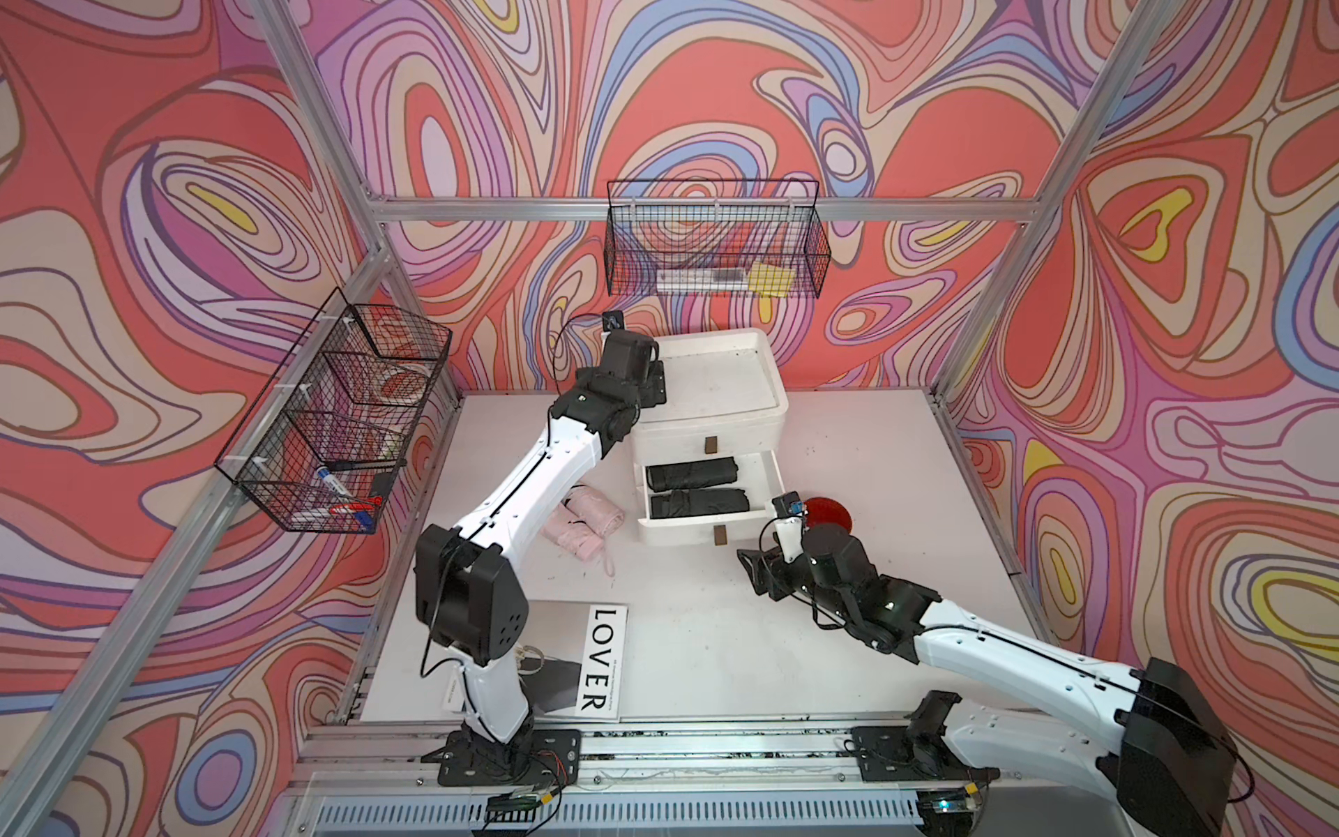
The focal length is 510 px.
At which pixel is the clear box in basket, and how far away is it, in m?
(706, 280), 0.828 m
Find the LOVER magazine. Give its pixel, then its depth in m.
(573, 659), 0.802 m
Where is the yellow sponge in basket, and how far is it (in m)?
(775, 279), 0.926 m
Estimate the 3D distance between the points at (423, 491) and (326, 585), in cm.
31.2
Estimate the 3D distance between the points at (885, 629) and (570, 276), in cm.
84.6
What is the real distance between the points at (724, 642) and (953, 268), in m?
0.849
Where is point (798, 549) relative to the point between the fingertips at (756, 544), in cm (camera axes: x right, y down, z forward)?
4.5, -1.1, -9.3
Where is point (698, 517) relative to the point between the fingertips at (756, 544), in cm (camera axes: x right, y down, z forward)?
-9.0, -3.7, 3.7
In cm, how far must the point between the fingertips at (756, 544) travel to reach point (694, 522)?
10.7
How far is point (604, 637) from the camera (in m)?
0.828
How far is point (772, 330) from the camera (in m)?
1.148
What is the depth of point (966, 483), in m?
1.069
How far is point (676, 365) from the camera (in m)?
0.942
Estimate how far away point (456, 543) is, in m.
0.479
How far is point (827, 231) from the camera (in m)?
0.975
